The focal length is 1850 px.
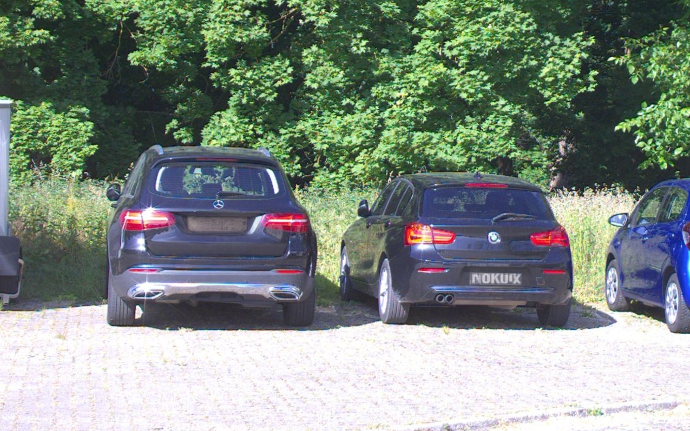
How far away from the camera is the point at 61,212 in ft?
71.4

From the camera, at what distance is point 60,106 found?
96.4 ft

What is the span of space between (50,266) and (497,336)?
262 inches

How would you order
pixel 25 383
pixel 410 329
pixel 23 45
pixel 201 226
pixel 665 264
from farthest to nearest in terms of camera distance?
1. pixel 23 45
2. pixel 665 264
3. pixel 410 329
4. pixel 201 226
5. pixel 25 383

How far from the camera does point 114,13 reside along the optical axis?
30716mm

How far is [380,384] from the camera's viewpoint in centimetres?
1314

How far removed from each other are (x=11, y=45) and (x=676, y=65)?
10.6 m

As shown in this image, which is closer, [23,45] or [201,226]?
[201,226]

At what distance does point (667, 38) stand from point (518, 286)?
834 inches

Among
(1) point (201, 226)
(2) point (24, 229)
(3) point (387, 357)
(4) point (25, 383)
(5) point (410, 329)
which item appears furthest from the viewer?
(2) point (24, 229)

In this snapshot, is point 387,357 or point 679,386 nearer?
point 679,386

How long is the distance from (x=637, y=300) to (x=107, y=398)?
28.1ft

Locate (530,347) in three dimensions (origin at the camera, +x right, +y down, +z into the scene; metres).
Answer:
(1.57, 1.12, 15.76)

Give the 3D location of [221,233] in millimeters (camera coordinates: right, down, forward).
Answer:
(-1074, 155, 16142)

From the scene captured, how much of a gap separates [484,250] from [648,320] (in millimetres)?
2765

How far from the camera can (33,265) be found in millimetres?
18551

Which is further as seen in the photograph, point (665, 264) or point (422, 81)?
point (422, 81)

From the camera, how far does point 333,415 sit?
37.8ft

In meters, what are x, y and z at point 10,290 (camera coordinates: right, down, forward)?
(-3.43, 0.76, 19.11)

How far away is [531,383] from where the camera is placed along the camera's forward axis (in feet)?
44.0

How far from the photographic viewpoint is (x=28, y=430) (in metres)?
10.8

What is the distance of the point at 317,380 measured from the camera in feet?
43.5

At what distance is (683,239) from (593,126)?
19.5m
